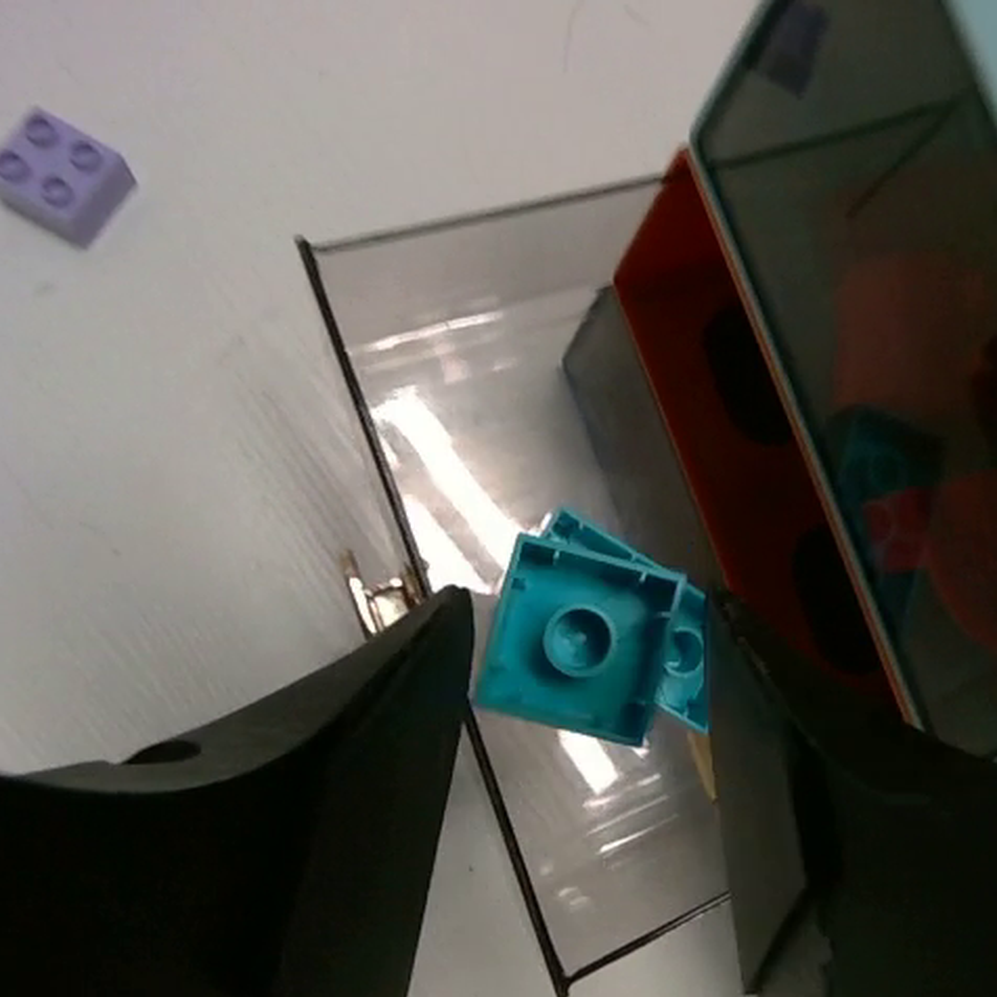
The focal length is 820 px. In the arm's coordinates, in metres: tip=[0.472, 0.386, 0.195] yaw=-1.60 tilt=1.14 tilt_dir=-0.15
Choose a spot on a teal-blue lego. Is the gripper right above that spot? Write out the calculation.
Teal-blue lego: pixel (574, 648)
Where the gripper would land: (542, 628)
Error right in the picture ≈ 0.008 m
Error up in the picture ≈ -0.005 m
Picture right, in the arm's axes = (cos(yaw), sin(yaw)) = (cos(-1.60), sin(-1.60)) = (-0.029, -1.000)
Picture up, in the arm's axes = (-sin(yaw), cos(yaw)) = (1.000, -0.029)
Move = error right × picture right + error up × picture up = 0.008 × (-0.029, -1.000) + (-0.005) × (1.000, -0.029) = (-0.005, -0.008) m
Goal = tip + move = (0.472, 0.386) + (-0.005, -0.008) = (0.467, 0.378) m
Length of the move = √((-0.005)² + (-0.008)²) = 0.009 m
Lined up (within 0.02 m)? 0.009 < 0.02, so yes
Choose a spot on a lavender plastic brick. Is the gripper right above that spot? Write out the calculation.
Lavender plastic brick: pixel (49, 172)
Where the gripper would land: (542, 628)
Error right in the picture ≈ -0.159 m
Error up in the picture ≈ 0.156 m
Picture right, in the arm's axes = (cos(yaw), sin(yaw)) = (cos(-1.60), sin(-1.60)) = (-0.029, -1.000)
Picture up, in the arm's axes = (-sin(yaw), cos(yaw)) = (1.000, -0.029)
Move = error right × picture right + error up × picture up = -0.159 × (-0.029, -1.000) + 0.156 × (1.000, -0.029) = (0.161, 0.154) m
Goal = tip + move = (0.472, 0.386) + (0.161, 0.154) = (0.633, 0.540) m
Length of the move = √(0.161² + 0.154²) = 0.223 m
Lined up (within 0.02 m)? 0.223 ≥ 0.02, so no
